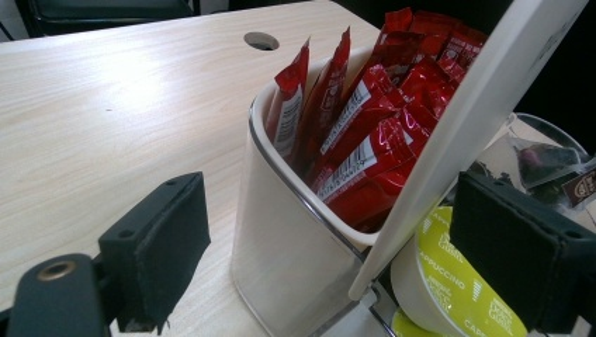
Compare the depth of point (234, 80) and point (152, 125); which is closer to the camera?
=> Point (152, 125)
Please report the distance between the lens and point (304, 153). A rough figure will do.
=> 14 cm
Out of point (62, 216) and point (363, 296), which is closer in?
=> Point (363, 296)
